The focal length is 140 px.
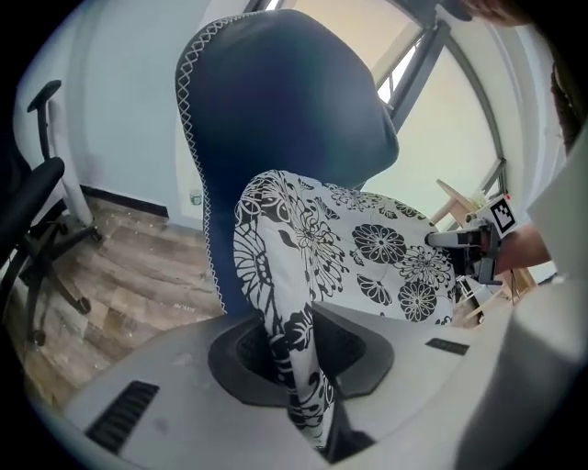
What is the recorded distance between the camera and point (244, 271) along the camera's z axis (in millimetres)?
87

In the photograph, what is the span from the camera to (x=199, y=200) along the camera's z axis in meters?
0.559

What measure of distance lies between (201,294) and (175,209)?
44.4 cm

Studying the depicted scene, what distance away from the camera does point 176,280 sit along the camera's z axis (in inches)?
17.65

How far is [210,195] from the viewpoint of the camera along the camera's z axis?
192 millimetres

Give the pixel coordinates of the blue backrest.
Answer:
[276,119]

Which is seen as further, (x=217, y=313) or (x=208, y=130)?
(x=217, y=313)

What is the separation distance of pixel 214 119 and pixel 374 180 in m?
1.001

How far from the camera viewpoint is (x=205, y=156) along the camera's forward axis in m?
0.137

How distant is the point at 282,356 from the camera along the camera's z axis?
0.075 m

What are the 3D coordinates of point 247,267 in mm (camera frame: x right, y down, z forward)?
(-32, 22, 87)

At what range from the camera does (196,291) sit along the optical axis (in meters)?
0.456

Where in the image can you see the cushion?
(340,248)

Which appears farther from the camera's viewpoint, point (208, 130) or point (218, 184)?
point (218, 184)

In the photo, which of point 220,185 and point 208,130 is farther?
point 220,185

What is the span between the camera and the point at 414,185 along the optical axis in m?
0.877

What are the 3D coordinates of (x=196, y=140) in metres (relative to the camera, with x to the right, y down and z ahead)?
(-0.110, -0.103, 0.116)

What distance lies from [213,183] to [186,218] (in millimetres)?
614

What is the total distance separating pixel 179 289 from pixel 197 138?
22.61 inches
